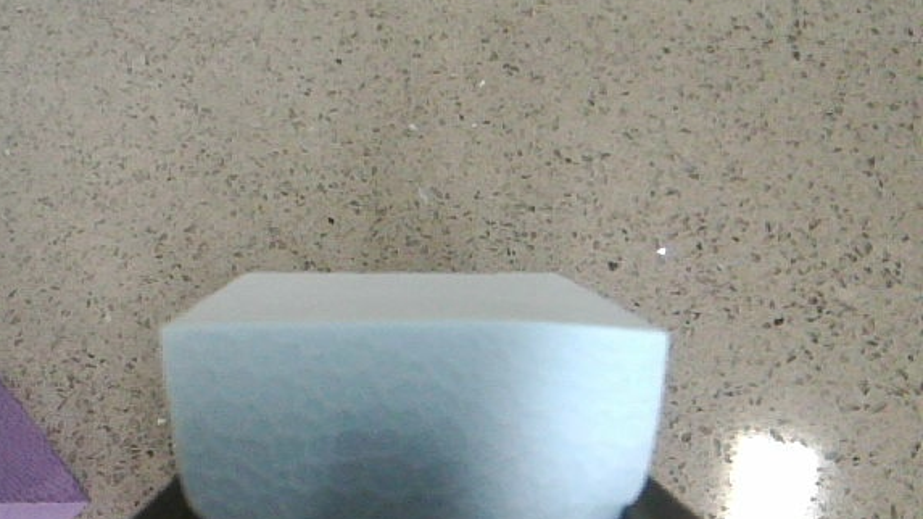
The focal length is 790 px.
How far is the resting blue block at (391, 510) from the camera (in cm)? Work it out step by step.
Actual span ≈ 5.2 cm
Edges: (195, 510), (620, 510)
Span in pixels = 620 - 195 = 425 px
Distance = focal length * actual span / span in pixels = 790 * 5.2 / 425 = 9.7 cm
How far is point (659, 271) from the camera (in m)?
0.246
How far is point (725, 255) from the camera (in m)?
0.244
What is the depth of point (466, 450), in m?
0.092
